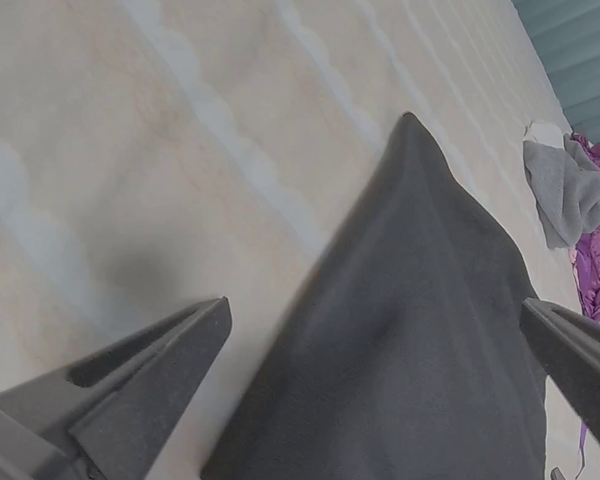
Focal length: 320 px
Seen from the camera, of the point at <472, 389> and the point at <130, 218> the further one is the point at <472, 389>.
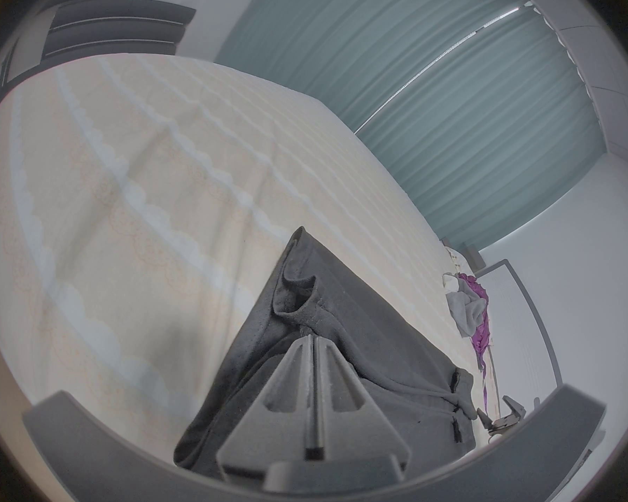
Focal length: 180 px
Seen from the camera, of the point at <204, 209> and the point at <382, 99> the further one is the point at <382, 99>.
